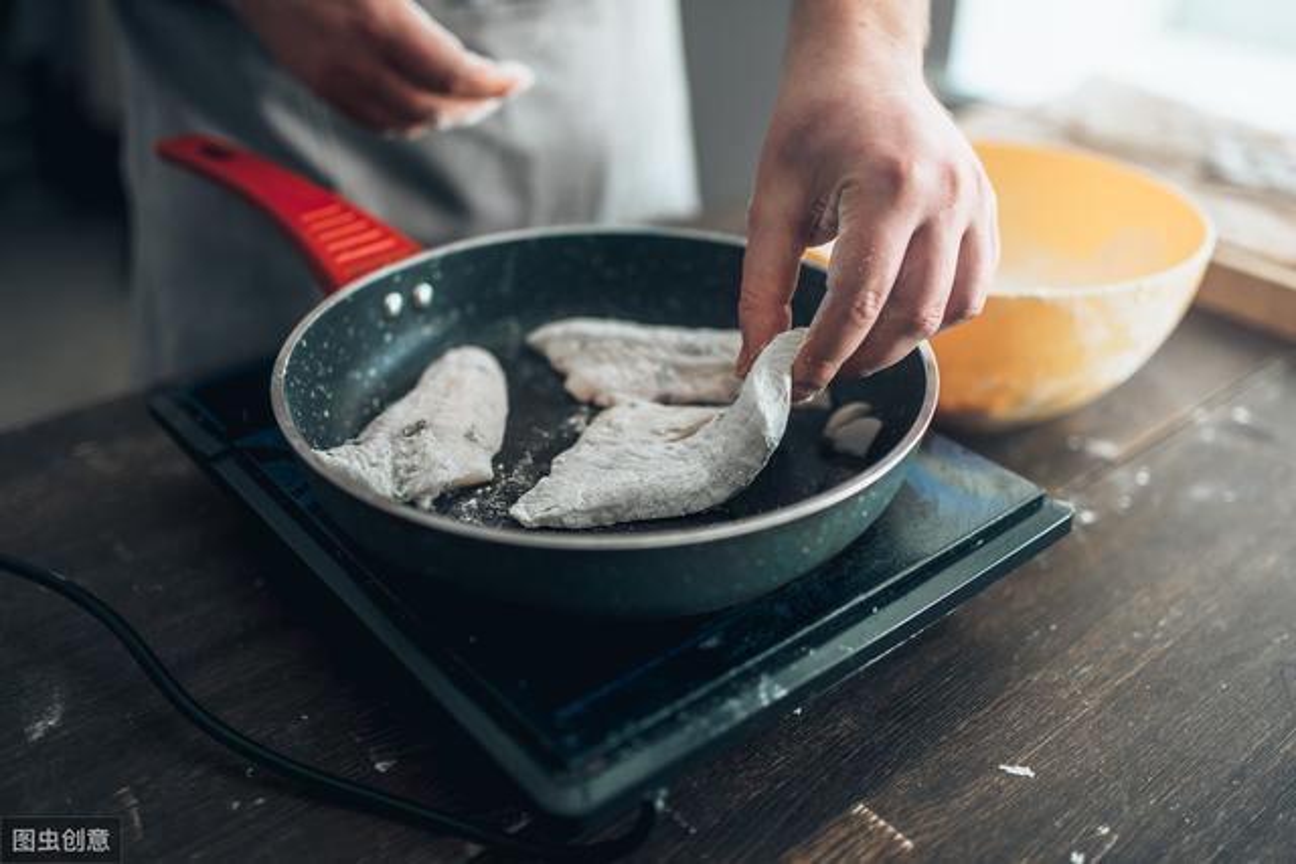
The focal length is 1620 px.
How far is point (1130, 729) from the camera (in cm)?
61.5
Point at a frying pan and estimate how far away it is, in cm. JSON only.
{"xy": [541, 415], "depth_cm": 72.3}
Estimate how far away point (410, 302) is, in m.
0.76
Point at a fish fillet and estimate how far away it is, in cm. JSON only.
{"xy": [667, 454], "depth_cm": 65.9}
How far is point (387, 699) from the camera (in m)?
0.62
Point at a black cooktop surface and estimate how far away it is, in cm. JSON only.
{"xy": [630, 672], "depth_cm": 57.3}
